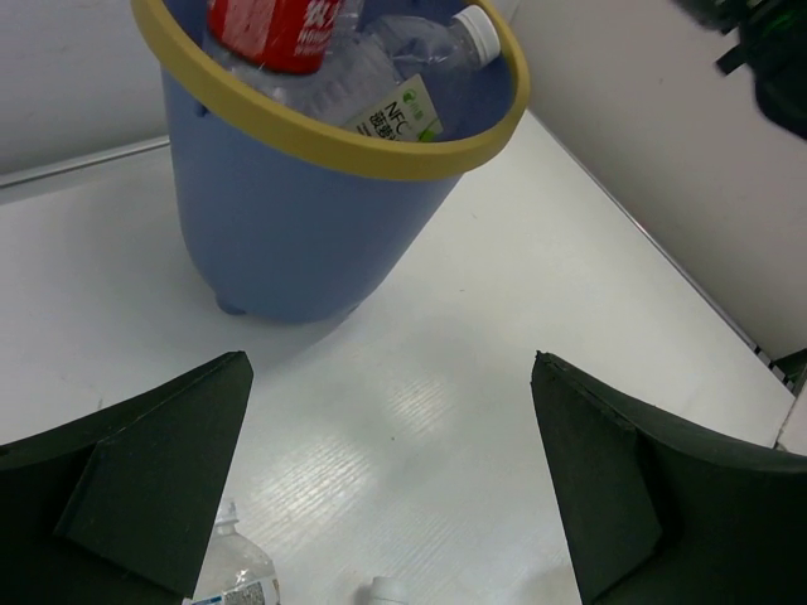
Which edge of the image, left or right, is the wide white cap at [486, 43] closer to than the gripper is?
Right.
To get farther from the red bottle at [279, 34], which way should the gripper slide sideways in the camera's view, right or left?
Right.
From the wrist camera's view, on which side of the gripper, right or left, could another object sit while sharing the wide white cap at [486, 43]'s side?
Right.
